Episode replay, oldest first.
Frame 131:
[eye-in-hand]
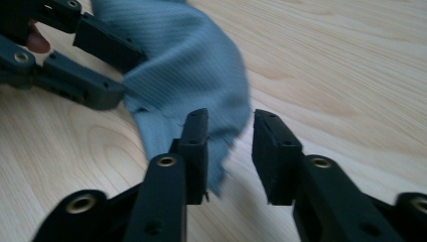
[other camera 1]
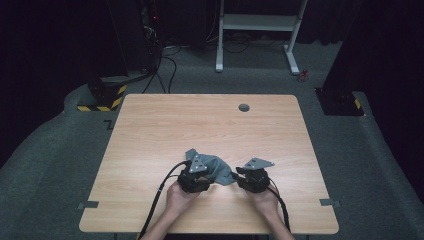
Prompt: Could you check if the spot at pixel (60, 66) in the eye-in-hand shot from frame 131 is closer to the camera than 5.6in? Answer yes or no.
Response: yes

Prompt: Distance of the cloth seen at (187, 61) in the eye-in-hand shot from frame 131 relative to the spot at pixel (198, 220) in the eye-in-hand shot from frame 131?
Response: about 3.7in

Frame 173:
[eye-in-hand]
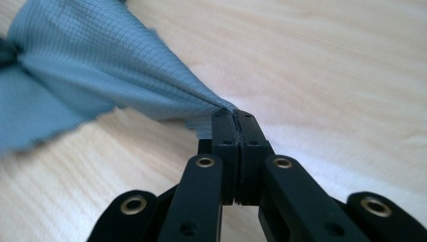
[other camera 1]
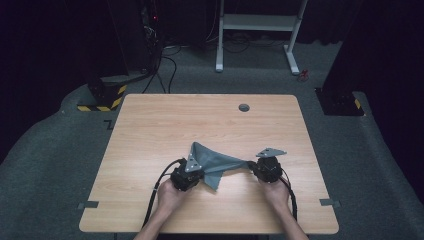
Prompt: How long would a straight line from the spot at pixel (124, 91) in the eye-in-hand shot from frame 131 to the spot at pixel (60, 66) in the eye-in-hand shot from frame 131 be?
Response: about 1.3in

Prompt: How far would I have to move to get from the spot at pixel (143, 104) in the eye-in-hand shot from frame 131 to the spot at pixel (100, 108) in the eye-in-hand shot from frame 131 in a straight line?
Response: about 1.2in

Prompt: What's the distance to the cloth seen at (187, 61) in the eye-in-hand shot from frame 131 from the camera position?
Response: about 5.5in

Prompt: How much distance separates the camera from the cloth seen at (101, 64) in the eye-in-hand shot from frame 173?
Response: about 6.1in

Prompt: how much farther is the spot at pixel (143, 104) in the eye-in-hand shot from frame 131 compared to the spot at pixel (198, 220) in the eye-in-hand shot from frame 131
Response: about 1.4in

